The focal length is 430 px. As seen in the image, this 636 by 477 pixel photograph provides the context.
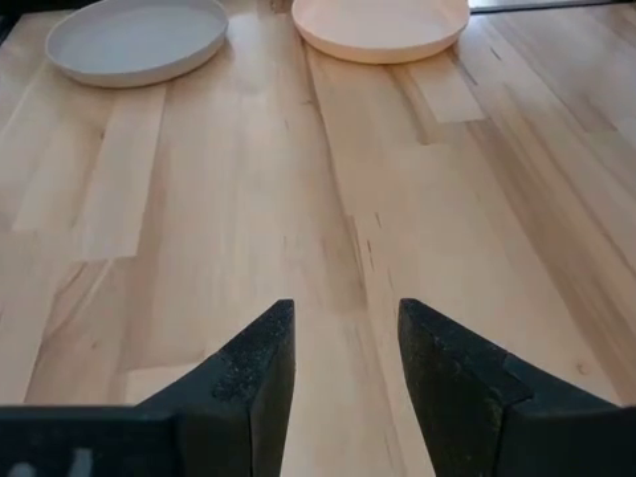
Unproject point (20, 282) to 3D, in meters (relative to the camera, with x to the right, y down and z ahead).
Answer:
(-0.181, 0.027, 0.256)

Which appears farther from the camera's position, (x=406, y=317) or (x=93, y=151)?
(x=93, y=151)

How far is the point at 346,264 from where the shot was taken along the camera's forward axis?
0.260 m

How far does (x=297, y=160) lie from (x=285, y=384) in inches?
9.97

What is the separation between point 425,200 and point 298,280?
0.106 metres

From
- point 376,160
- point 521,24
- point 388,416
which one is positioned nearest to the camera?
point 388,416

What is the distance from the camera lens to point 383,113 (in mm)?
360

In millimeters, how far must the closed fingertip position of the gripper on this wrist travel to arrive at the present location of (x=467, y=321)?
146

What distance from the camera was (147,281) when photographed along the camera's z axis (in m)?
0.255

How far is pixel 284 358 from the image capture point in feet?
0.272

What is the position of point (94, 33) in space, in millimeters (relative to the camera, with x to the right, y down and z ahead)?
(-247, -226, 468)

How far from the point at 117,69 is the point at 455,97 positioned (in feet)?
1.059

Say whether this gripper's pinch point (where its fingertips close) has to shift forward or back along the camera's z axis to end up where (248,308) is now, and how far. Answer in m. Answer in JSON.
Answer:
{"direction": "forward", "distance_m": 0.133}

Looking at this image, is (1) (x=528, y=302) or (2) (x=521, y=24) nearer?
(1) (x=528, y=302)

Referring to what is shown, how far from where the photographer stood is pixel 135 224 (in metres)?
0.285

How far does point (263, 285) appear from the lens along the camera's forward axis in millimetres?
252

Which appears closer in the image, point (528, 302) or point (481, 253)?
point (528, 302)

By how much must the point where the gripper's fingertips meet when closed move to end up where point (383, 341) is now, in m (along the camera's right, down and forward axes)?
(0.026, 0.035, 0.118)

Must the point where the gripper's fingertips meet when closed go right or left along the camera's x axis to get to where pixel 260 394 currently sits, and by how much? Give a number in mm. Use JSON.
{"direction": "left", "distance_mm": 17}

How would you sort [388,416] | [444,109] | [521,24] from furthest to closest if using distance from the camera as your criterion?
1. [521,24]
2. [444,109]
3. [388,416]

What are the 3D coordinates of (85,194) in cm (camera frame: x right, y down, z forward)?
(-16.7, -3.2, 30.5)

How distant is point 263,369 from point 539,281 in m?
0.227

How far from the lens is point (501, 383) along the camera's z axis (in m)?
0.064

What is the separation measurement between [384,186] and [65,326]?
21.7 cm

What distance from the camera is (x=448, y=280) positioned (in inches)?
9.88

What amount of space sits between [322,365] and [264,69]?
30.2 cm

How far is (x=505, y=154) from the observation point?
0.324m
